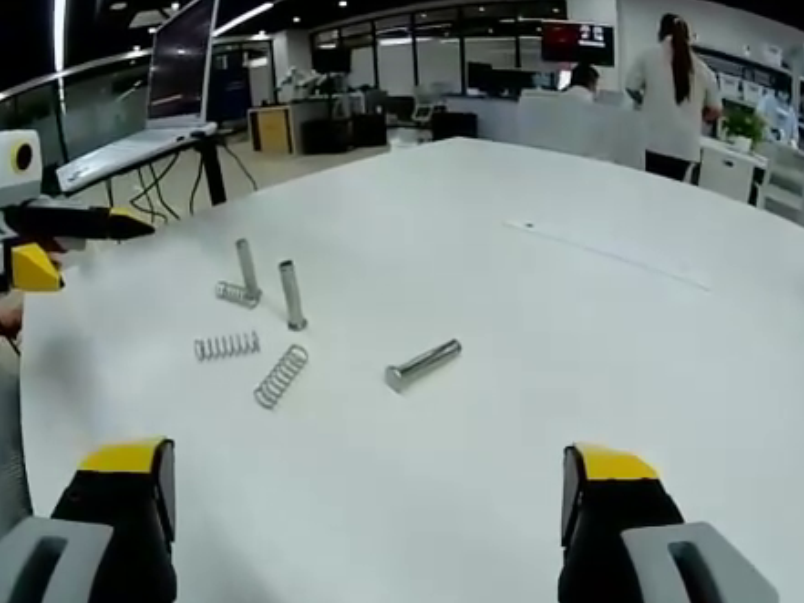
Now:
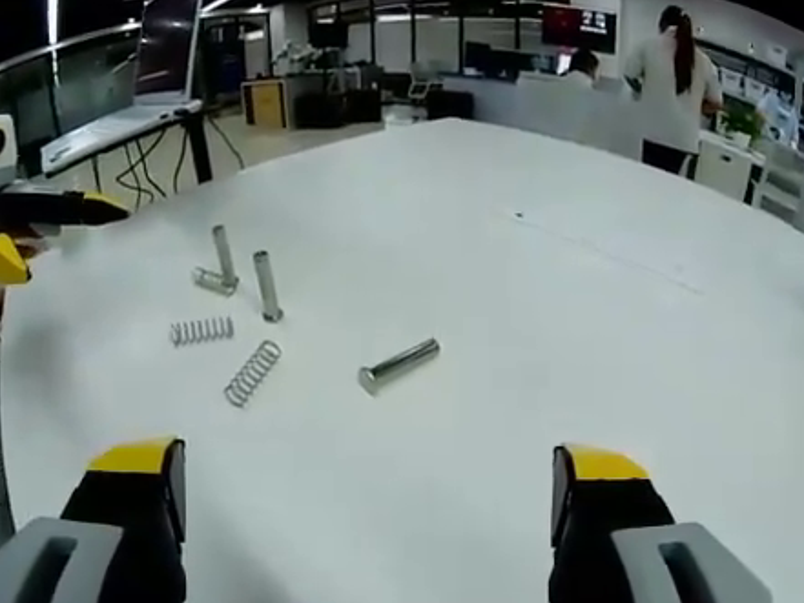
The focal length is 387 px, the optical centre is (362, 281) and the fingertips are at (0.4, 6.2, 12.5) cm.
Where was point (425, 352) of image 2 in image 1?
[447, 352]
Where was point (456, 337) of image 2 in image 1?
[474, 339]
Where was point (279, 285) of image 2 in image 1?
[303, 294]
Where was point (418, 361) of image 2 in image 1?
[441, 361]
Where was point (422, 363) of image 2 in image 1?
[444, 363]
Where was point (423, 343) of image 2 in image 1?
[445, 344]
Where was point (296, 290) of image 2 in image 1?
[317, 302]
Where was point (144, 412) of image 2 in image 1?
[172, 420]
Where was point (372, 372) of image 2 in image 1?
[399, 371]
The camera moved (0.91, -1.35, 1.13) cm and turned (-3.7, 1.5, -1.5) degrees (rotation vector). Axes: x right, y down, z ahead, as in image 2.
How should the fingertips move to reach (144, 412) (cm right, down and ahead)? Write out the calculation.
In image 1: (172, 420)
Lens distortion: too large to triangulate
Depth ≈ 22.3 cm
Right of the camera ≈ -14.8 cm
Down from the camera ≈ 8.9 cm
Offset = (right, down, depth) - fingertips = (-14.8, 8.9, 22.3) - (0.4, 6.2, 12.5) = (-15.2, 2.7, 9.8) cm
Is that point where the fingertips would close? no
